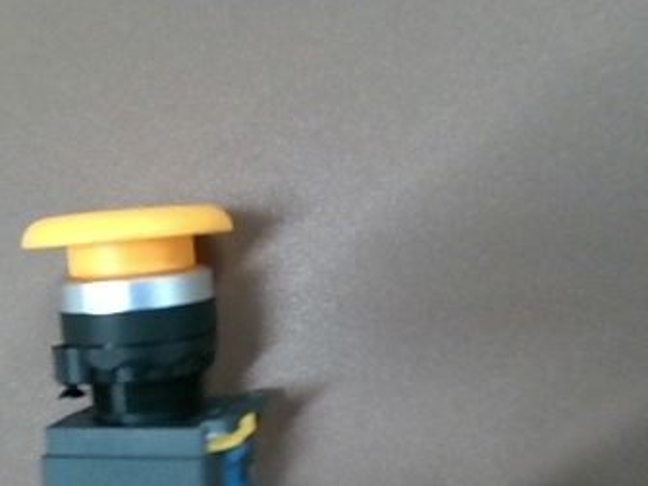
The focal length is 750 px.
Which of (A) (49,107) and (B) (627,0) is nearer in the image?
(B) (627,0)

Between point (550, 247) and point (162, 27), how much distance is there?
0.09m

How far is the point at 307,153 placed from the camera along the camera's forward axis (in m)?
0.15

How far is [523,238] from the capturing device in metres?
0.14

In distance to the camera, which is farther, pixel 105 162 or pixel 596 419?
pixel 105 162

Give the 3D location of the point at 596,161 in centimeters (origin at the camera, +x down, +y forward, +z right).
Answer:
(-1.5, 14.3, 5.0)

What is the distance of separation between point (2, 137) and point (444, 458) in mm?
120

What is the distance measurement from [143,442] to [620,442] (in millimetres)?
87

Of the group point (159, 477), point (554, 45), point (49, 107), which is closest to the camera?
point (159, 477)

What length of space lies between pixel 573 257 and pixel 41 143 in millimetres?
115

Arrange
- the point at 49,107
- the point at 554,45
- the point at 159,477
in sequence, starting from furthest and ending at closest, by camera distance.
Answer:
the point at 49,107 > the point at 554,45 > the point at 159,477

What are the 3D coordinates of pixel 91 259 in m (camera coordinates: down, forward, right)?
(0.003, 0.126, -0.040)

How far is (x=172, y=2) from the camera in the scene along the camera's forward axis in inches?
6.35

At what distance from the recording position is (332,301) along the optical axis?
151mm

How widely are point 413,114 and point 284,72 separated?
28 mm

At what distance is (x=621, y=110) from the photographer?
143 mm

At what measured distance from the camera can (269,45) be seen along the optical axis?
0.16m

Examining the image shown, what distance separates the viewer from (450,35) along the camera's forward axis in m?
0.15

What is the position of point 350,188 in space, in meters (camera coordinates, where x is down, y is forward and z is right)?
(-0.011, 0.152, 0.005)

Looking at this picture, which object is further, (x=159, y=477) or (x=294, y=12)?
(x=294, y=12)

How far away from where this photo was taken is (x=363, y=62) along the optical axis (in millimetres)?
153

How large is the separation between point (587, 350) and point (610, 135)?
0.04m

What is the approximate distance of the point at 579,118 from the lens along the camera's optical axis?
14.4cm
